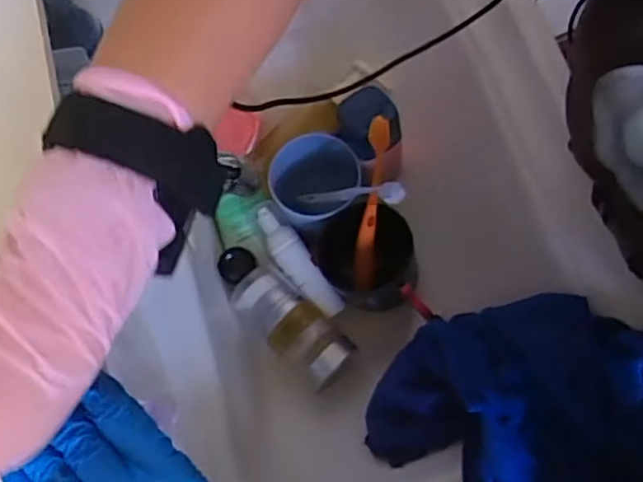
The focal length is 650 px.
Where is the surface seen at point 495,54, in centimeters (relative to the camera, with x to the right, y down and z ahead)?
(15.7, -16.8, 57.9)

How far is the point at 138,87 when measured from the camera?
24.4 cm

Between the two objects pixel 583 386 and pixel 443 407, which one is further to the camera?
pixel 443 407

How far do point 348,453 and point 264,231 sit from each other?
0.731 feet

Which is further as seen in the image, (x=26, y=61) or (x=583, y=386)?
(x=583, y=386)

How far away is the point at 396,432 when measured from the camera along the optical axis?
1.707 feet

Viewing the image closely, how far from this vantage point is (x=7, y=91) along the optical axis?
0.352 metres

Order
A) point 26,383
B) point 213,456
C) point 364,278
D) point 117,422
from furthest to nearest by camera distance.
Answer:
point 364,278 > point 213,456 > point 117,422 > point 26,383

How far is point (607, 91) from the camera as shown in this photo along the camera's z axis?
30.9 centimetres

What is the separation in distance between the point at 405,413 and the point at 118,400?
309mm

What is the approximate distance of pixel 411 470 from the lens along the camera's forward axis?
0.504 meters

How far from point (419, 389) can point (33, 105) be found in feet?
1.150

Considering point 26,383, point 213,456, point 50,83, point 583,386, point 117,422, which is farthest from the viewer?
point 213,456

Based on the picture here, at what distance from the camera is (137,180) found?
23.9 centimetres

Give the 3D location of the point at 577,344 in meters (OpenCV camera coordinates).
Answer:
(0.184, 0.075, 0.463)

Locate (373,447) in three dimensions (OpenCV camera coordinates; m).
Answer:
(0.043, 0.168, 0.526)

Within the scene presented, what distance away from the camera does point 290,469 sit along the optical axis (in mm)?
510

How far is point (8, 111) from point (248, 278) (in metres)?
0.291

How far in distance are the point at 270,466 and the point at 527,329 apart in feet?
0.732

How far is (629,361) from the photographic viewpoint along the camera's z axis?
1.506ft

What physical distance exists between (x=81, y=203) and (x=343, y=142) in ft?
1.349

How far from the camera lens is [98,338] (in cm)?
24.2
